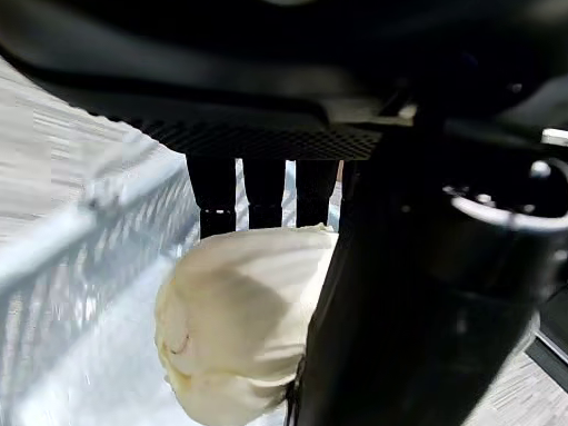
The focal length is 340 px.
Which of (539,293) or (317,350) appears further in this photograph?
(317,350)

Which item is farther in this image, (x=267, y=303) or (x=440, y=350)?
(x=267, y=303)

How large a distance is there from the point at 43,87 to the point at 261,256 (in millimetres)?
75

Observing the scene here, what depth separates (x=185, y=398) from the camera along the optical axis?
11.5 cm

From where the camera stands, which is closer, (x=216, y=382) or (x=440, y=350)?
(x=440, y=350)

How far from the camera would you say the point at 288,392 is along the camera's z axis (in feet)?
0.319

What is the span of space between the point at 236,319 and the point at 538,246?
8.7 cm

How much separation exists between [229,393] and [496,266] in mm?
91

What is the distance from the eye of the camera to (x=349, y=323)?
0.059 meters

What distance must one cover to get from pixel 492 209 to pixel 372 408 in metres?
0.045

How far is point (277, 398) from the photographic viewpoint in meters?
0.102

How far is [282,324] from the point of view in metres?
0.104

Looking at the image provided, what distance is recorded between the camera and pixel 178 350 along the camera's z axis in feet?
0.374

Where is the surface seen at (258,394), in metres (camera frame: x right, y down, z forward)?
(-0.008, 0.057, 0.101)

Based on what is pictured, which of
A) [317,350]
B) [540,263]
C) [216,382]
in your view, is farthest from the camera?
[216,382]

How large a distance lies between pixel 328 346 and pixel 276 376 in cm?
4.4

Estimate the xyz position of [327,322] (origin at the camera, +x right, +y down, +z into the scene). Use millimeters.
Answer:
(9, 22, 65)

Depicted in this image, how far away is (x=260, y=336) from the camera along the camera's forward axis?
0.103m

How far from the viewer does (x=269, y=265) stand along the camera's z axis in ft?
0.379

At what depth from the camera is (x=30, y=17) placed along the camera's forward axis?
4.8 cm

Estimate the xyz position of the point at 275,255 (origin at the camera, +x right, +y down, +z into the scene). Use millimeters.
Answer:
(-3, 15, 118)

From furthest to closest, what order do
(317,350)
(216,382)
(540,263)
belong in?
(216,382) > (317,350) > (540,263)

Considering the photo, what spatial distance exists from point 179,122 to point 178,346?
81 mm
